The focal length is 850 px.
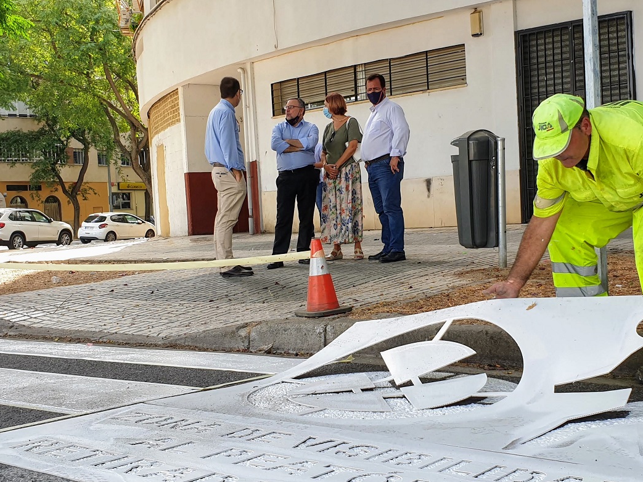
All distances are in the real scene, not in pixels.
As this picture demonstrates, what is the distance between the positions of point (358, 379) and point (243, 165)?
471 centimetres

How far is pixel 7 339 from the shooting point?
25.9ft

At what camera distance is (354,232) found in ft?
30.6

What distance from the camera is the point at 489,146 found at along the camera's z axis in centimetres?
741

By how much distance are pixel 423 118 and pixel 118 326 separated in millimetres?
9398

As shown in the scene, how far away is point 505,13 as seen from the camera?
14.3 m

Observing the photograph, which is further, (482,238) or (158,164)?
(158,164)

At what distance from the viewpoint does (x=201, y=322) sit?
279 inches

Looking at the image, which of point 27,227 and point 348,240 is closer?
point 348,240

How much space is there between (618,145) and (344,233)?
18.8ft

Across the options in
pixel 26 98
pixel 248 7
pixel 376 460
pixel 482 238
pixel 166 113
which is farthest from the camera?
pixel 26 98

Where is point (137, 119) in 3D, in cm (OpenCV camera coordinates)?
(-865, -574, 4084)

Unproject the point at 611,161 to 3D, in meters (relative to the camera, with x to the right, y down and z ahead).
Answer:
(1.32, -0.36, 3.77)

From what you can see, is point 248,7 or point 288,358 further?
point 248,7

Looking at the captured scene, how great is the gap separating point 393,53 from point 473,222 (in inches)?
374

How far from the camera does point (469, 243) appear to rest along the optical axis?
7271mm

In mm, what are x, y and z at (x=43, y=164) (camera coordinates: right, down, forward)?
(-15291, -4197, 48198)

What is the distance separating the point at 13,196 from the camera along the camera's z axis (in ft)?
167

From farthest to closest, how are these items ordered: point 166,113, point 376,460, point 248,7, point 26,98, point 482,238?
1. point 26,98
2. point 166,113
3. point 248,7
4. point 482,238
5. point 376,460

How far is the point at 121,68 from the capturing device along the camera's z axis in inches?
1382

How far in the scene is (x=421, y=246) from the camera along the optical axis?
1113 centimetres

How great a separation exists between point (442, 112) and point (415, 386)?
1165 centimetres

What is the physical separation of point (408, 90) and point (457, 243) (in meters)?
5.60
